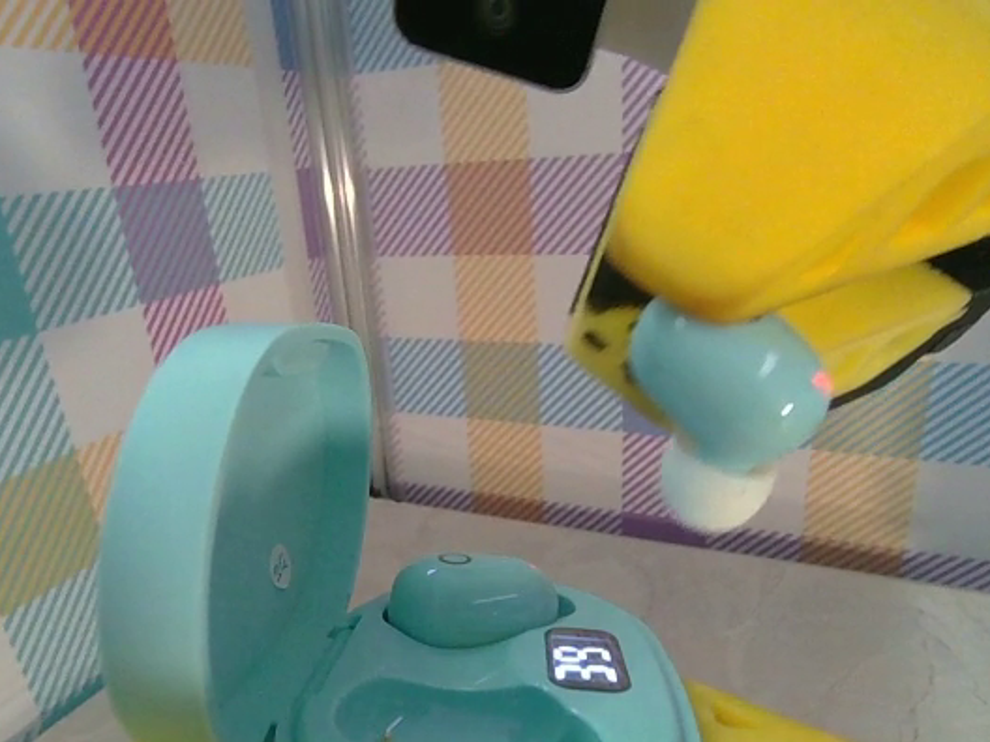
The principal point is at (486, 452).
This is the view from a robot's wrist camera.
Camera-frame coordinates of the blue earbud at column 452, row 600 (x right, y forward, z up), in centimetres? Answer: (-0.4, 8.4, -1.7)
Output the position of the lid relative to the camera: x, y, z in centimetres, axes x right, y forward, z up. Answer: (-2.2, 6.5, -0.8)
